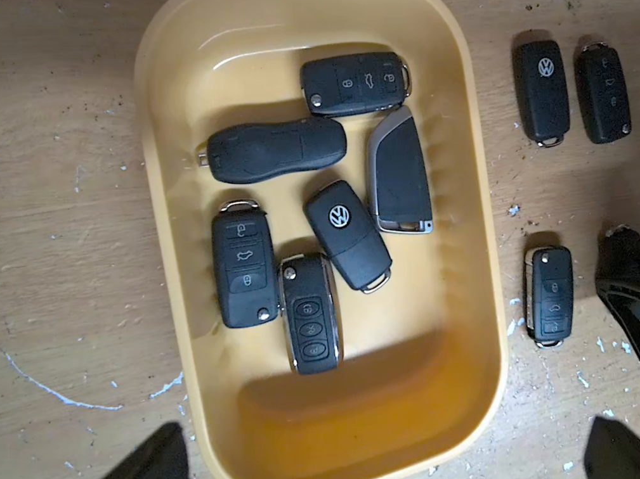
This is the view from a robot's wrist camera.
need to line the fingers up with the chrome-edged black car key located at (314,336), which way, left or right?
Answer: left
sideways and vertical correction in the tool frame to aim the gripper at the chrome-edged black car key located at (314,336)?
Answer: left: 4.1 cm, down: 9.7 cm
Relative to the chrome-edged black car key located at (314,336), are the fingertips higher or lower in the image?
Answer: lower
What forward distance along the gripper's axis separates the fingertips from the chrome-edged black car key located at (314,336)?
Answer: roughly 13.3 cm
